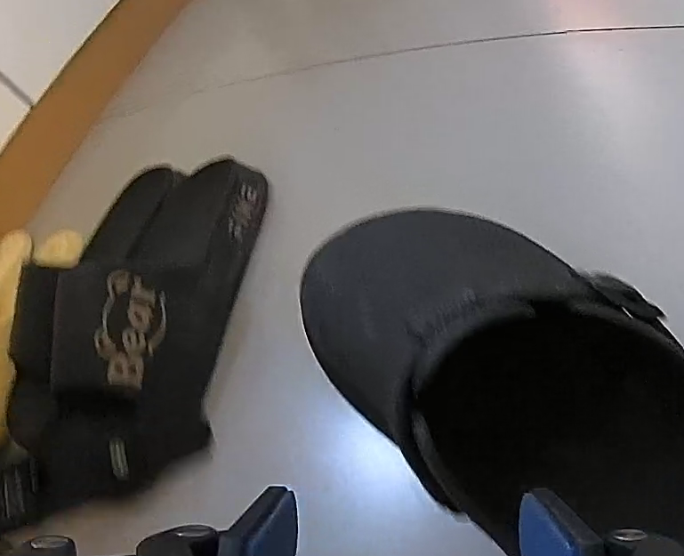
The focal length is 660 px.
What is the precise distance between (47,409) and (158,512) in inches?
5.56

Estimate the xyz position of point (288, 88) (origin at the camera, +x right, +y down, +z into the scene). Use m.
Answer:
(-0.055, -0.188, 0.637)

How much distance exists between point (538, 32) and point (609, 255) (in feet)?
0.753

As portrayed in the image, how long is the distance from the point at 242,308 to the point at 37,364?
0.182 m

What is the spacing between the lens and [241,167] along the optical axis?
532mm

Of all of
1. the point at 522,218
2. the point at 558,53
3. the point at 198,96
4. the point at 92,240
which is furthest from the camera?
the point at 198,96

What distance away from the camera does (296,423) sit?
1.296ft

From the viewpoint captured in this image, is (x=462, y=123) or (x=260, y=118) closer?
(x=462, y=123)

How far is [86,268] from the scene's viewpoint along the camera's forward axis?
0.446 meters

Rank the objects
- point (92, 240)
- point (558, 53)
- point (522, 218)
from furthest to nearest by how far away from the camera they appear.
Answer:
point (92, 240), point (558, 53), point (522, 218)

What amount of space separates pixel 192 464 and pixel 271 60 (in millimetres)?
455

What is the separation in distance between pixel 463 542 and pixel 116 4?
2.975ft

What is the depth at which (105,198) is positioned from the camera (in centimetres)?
73.5

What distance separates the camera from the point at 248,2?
0.858 metres

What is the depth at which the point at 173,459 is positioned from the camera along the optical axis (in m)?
0.439

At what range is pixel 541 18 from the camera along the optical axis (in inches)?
19.06

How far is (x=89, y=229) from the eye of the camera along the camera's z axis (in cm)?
71.2

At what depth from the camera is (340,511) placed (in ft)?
1.127

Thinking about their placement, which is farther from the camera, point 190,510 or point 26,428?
point 26,428

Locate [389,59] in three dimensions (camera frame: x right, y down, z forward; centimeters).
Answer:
(3.8, -19.6, 56.6)

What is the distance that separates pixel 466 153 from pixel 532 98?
0.062 meters

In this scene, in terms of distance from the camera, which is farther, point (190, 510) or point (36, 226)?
point (36, 226)

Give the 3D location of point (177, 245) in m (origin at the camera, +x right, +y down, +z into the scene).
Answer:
(-0.129, -0.027, 0.506)
